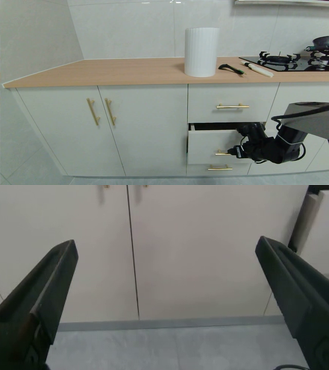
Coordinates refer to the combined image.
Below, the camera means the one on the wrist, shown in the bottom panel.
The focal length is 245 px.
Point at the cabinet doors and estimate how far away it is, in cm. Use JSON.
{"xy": [211, 209], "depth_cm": 56.3}
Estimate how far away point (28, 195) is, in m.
0.540
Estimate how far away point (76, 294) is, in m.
0.716
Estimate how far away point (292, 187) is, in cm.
53.5
